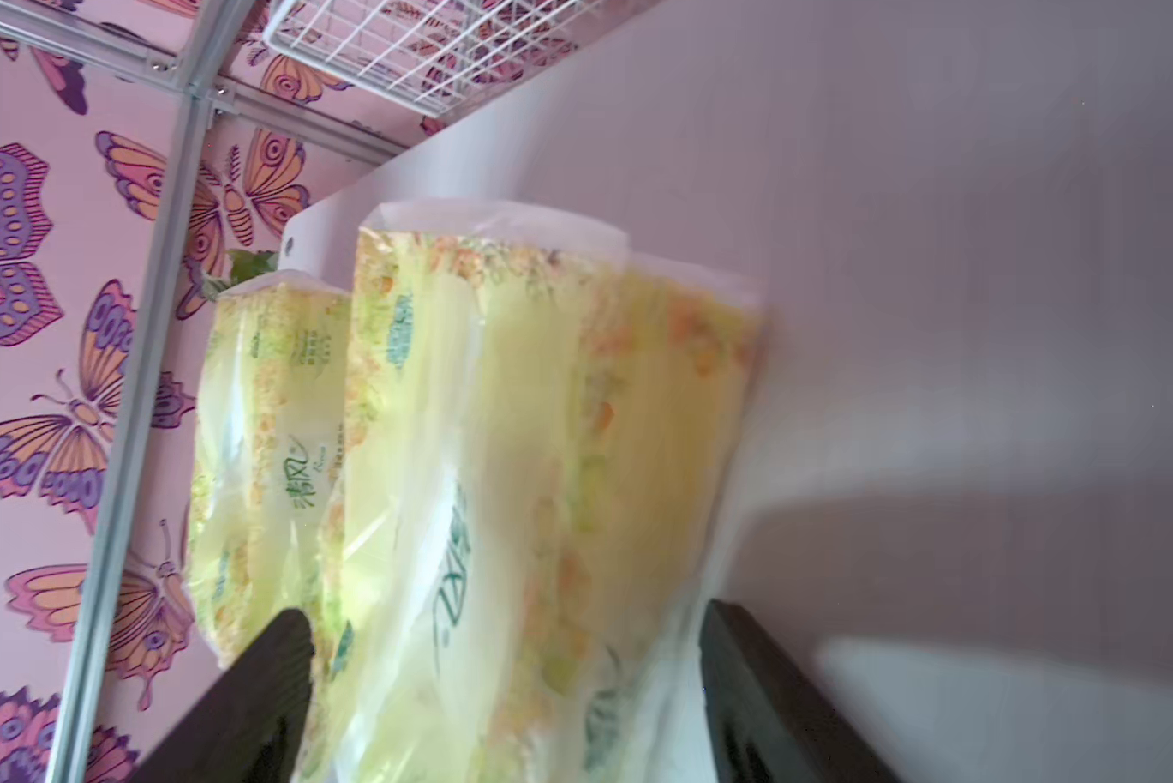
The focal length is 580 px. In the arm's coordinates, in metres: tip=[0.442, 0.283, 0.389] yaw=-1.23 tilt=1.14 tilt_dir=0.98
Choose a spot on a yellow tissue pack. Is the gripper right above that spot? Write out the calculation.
Yellow tissue pack: pixel (274, 360)
Where the gripper would land: (512, 643)
Error right in the image ~ -0.121 m
Error up in the image ~ 0.071 m
Image right, in the arm's axes = (cos(yaw), sin(yaw)) = (cos(-1.23), sin(-1.23)) = (0.334, -0.942)
Image up, in the arm's axes = (-sin(yaw), cos(yaw)) = (0.942, 0.334)
Move = error right * image right + error up * image up = -0.121 * (0.334, -0.942) + 0.071 * (0.942, 0.334) = (0.026, 0.138) m
Target = tip + move = (0.442, 0.283) + (0.026, 0.138) = (0.468, 0.421) m
Length of the move = sqrt(0.026**2 + 0.138**2) = 0.140 m
Lined up (within 0.02 m)? 0.140 >= 0.02, so no
